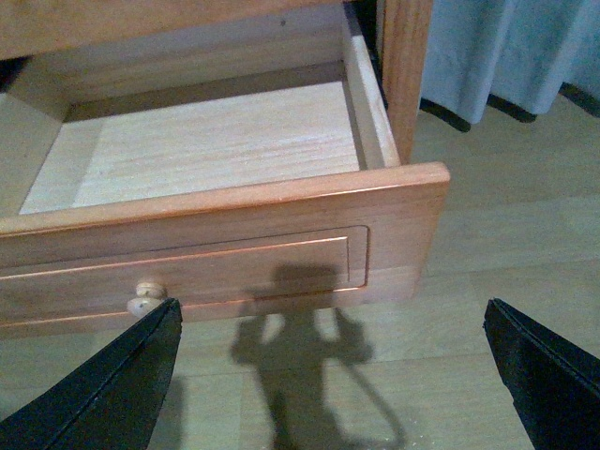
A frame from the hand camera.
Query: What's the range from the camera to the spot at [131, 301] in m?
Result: about 0.264 m
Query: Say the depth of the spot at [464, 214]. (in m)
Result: about 0.663 m
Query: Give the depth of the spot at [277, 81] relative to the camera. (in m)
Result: about 0.425 m
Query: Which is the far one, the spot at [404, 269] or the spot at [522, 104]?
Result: the spot at [522, 104]
